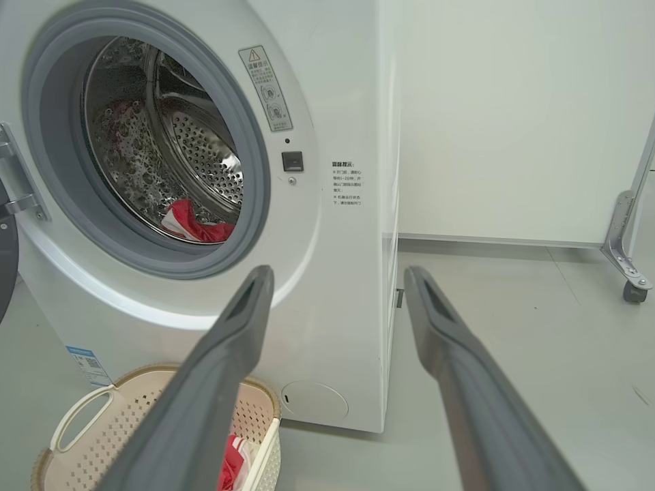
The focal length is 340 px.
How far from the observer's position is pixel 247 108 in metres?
0.293

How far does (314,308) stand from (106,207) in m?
0.307

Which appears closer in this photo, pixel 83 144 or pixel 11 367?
pixel 83 144

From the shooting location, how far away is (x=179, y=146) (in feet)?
2.086

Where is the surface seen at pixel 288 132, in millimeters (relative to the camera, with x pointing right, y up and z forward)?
(-34, 96, 295)

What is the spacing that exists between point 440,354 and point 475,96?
738mm

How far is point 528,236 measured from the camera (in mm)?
799

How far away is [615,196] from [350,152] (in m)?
0.736

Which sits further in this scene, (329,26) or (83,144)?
(83,144)

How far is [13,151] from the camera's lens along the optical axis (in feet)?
1.207

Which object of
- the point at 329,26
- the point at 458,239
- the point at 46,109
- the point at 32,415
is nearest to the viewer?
the point at 329,26

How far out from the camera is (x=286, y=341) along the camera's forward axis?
1.286 ft

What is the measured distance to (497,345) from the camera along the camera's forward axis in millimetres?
602

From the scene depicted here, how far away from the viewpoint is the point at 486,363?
0.232ft

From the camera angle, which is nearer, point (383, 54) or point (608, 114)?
point (383, 54)

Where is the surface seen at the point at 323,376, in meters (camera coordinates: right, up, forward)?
(-0.007, -0.164, 0.410)

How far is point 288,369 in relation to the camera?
416 millimetres

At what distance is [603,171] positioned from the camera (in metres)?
0.699

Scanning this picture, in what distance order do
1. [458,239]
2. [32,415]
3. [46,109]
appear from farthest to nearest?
[458,239], [32,415], [46,109]

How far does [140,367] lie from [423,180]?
66.5cm

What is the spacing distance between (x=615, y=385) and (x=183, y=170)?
31.98 inches

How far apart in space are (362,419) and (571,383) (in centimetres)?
35.0

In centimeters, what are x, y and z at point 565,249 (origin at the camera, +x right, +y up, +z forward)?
(61.8, -1.2, 87.5)
